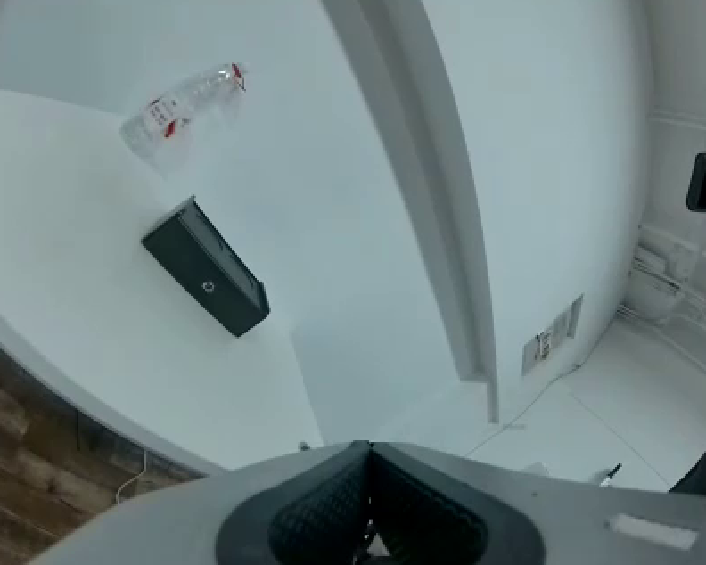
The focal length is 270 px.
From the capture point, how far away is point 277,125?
0.623 m

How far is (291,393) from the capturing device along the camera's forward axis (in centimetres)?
56.8

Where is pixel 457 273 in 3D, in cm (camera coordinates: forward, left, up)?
(102.3, -41.1, 4.1)

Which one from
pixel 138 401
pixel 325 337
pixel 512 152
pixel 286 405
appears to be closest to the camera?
pixel 138 401

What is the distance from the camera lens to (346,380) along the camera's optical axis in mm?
1039

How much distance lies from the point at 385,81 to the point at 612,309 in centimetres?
231.2

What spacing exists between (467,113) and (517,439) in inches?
77.94

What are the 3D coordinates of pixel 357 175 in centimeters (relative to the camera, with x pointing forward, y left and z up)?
(74.3, -1.1, 30.2)

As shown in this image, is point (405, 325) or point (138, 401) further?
point (405, 325)

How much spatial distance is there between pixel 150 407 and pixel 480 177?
2.754 ft

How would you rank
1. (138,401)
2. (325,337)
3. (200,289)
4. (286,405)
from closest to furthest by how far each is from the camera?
(138,401) → (200,289) → (286,405) → (325,337)

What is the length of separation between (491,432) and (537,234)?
4.988ft

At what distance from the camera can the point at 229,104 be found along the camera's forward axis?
21.99 inches

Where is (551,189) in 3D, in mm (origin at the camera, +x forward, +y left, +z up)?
(839, -720, 360)

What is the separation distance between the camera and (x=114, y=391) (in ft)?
0.561

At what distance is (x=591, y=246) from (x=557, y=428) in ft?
4.218

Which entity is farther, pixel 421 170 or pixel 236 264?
pixel 421 170

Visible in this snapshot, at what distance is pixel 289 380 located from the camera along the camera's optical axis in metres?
0.614

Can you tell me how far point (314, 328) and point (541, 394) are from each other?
1.848 metres

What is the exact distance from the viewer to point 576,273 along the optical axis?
1.144 metres

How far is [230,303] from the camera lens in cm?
44.7

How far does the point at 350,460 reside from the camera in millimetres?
86

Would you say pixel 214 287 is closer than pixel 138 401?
No
